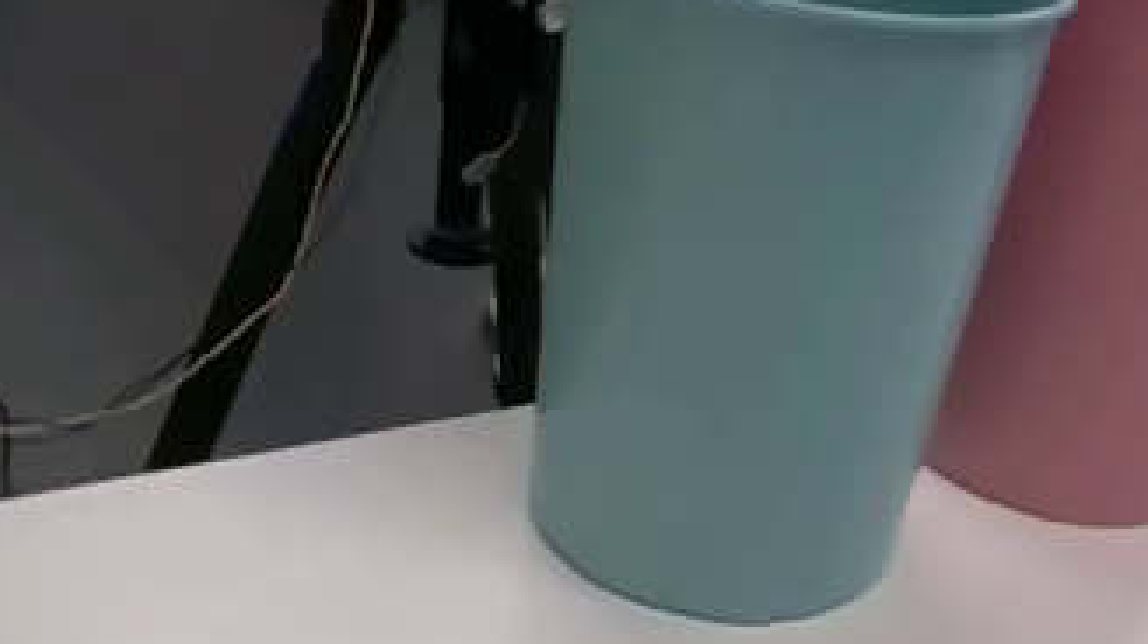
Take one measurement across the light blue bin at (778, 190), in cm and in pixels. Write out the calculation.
Real span ≈ 14.3 cm
Opposite edges: (551, 242), (977, 268)
Span in pixels = sqrt((977 - 551)^2 + (268 - 242)^2) = 427 px
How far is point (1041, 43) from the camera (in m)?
0.406
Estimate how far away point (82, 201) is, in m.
2.722
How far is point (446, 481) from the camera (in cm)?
56.4
